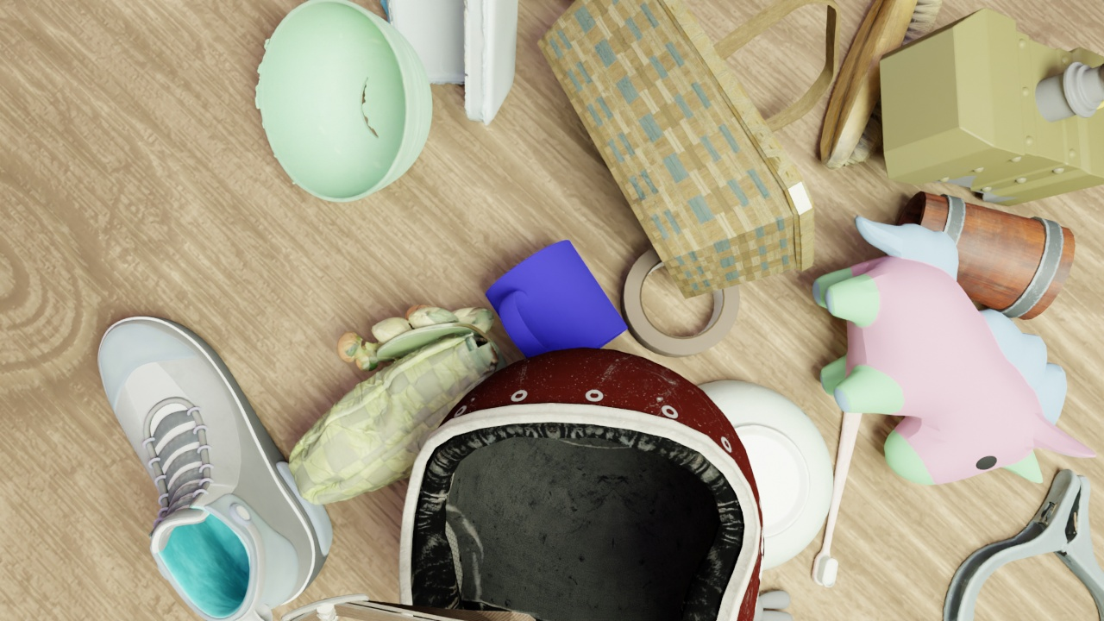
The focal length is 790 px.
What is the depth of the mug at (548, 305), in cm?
60.8
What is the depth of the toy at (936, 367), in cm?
59.6
